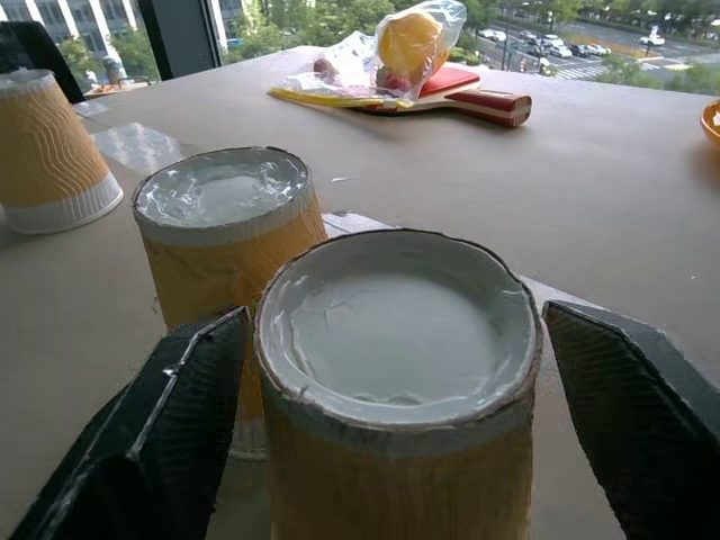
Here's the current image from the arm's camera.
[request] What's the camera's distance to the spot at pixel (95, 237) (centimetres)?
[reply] Approx. 28.4 centimetres
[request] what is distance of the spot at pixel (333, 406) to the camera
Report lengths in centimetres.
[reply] Approx. 7.1 centimetres
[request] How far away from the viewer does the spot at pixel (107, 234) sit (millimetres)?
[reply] Approx. 288 millimetres
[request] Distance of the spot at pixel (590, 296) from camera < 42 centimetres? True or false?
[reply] True
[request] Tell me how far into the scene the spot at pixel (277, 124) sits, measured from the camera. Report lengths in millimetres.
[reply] Approx. 463 millimetres
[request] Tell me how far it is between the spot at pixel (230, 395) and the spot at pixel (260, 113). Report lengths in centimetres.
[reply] Approx. 46.3 centimetres
